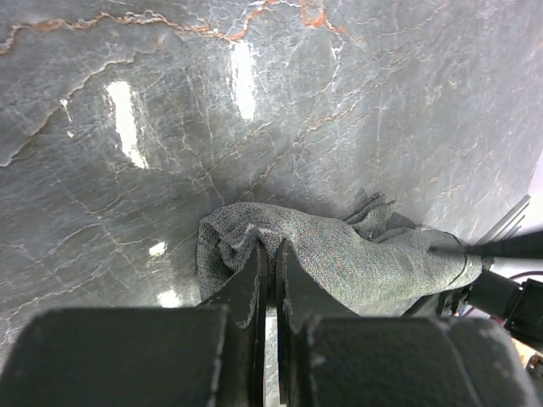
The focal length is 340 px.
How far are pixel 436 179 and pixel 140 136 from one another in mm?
282

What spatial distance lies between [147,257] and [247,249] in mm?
42

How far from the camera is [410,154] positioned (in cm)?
26.4

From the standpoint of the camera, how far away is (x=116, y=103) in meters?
0.113

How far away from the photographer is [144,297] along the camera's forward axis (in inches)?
5.75

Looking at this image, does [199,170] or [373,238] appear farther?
[373,238]

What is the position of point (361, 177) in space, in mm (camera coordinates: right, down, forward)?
(61, -18, 228)

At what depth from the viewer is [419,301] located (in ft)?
1.326

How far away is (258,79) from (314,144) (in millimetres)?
53

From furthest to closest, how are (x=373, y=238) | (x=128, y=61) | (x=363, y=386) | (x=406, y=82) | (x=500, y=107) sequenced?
(x=500, y=107), (x=373, y=238), (x=406, y=82), (x=128, y=61), (x=363, y=386)

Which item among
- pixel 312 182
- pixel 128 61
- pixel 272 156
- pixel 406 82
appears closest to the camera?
pixel 128 61

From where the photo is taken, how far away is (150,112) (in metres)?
0.122

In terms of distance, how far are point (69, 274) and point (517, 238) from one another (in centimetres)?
24.0

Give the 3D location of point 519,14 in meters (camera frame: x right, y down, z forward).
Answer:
(0.240, -0.183, 0.319)

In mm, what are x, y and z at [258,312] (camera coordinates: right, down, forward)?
(-3, 24, 73)

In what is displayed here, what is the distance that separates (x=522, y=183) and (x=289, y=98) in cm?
61.2

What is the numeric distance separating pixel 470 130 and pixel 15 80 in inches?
14.40

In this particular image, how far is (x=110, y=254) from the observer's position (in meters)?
0.129

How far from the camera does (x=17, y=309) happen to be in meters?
0.114

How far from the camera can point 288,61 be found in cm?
15.5

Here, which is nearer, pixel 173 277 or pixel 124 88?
pixel 124 88

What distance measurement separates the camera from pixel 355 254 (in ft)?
0.627

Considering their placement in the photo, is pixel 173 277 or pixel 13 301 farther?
pixel 173 277
